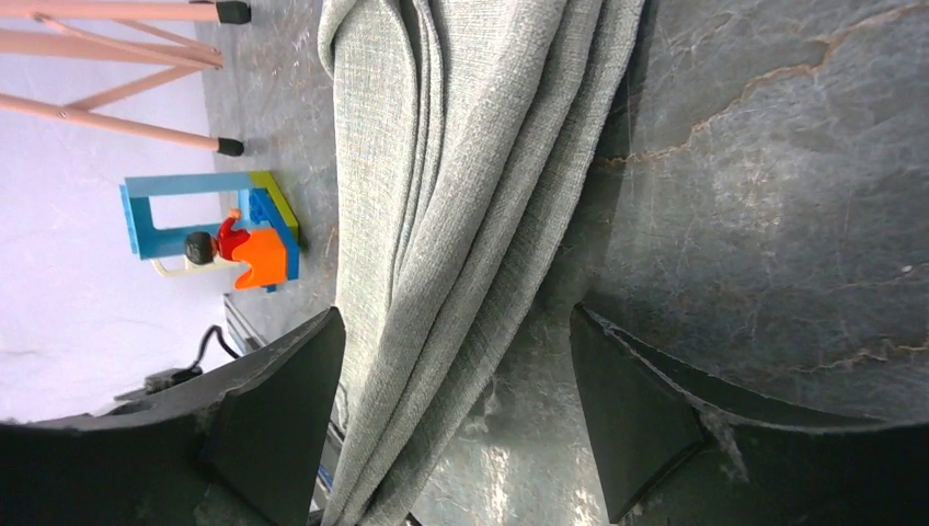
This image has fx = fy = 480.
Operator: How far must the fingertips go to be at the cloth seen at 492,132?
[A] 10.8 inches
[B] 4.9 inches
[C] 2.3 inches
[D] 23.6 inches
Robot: [C]
